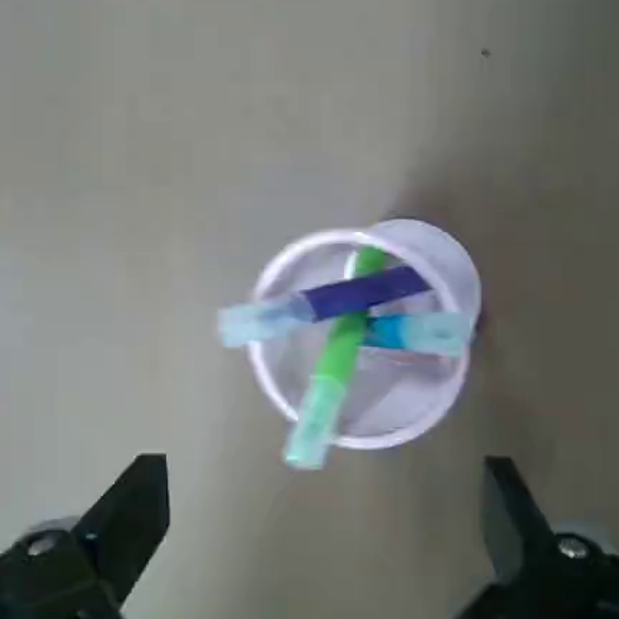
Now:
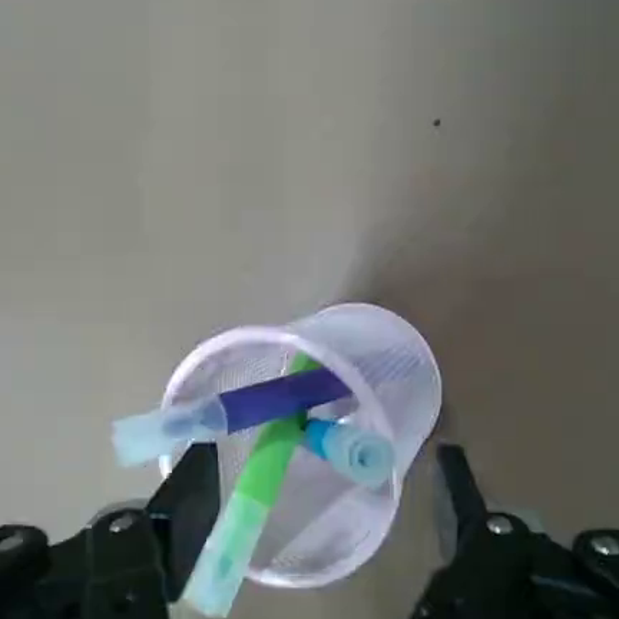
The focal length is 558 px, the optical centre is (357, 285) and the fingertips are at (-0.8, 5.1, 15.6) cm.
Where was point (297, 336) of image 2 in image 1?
[378, 236]
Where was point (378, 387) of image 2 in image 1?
[448, 283]
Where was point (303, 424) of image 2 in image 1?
[367, 320]
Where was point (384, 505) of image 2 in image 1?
[450, 380]
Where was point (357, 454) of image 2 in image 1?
[437, 331]
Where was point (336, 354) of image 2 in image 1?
[413, 253]
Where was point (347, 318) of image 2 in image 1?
[405, 228]
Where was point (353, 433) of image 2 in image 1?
[431, 316]
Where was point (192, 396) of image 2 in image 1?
[278, 292]
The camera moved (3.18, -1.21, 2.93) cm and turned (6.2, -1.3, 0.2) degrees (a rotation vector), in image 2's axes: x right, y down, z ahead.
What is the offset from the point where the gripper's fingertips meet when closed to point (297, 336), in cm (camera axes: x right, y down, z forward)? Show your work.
Match in image 1: (378, 236)
Lens distortion: small
Without the rotation = (378, 236) rotated by (-6.2, 1.3, -0.2) degrees = (391, 296)
Disparity in x = 391 - 297 = 94 px
Pixels from centre = 391 - 357 = 34 px
Depth = (focal length * move right - pixels from centre * move ahead) / disparity = (558 * 3.18 - 34 * 2.93) / 94 = (1774.44 - 99.62) / 94 = 1674.82 / 94 = 17.8 cm
Right of the camera = (x - centre x) * depth / focal length = (297 - 357) * 17.8 / 558 = -1.9 cm
Down from the camera = (y - centre y) * depth / focal length = (336 - 285) * 17.8 / 558 = 1.6 cm
Offset = (right, down, depth) - fingertips = (-1.9, 1.6, 17.8) - (-0.8, 5.1, 15.6) = (-1.1, -3.5, 2.2) cm
Between the fingers? no
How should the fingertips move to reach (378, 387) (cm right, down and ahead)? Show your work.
Match in image 1: (448, 283)
Lens distortion: small
Without the rotation = (448, 283) rotated by (-6.2, 1.3, -0.2) degrees = (462, 343)
Disparity in x = 462 - 378 = 84 px
Pixels from centre = 462 - 357 = 105 px
Depth = (focal length * move right - pixels from centre * move ahead) / disparity = (558 * 3.18 - 105 * 2.93) / 84 = (1774.44 - 307.65) / 84 = 1466.79 / 84 = 17.5 cm
Right of the camera = (x - centre x) * depth / focal length = (378 - 357) * 17.5 / 558 = 0.7 cm
Down from the camera = (y - centre y) * depth / focal length = (387 - 285) * 17.5 / 558 = 3.2 cm
Offset = (right, down, depth) - fingertips = (0.7, 3.2, 17.5) - (-0.8, 5.1, 15.6) = (1.5, -1.9, 1.9) cm
Between the fingers? no
